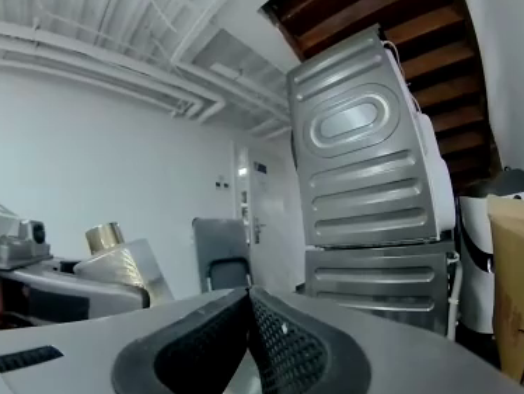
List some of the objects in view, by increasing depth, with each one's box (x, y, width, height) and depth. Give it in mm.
- gold metallic cylinder: [85, 223, 40, 32], 147 mm
- stacked metal appliance: [287, 27, 170, 307], 628 mm
- gray chair: [192, 219, 60, 73], 1982 mm

